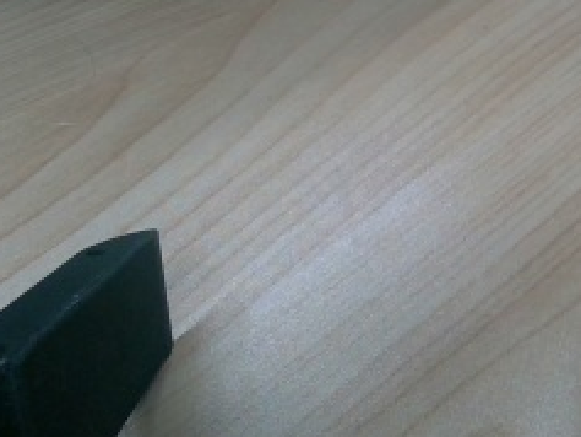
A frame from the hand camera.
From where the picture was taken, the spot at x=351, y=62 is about 137 millimeters away.
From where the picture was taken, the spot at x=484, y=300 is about 91 millimeters away.
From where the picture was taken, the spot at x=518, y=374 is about 83 millimeters away.
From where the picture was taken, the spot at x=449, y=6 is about 149 millimeters away.
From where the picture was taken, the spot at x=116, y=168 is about 121 millimeters away.
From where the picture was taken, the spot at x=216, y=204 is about 111 millimeters away.
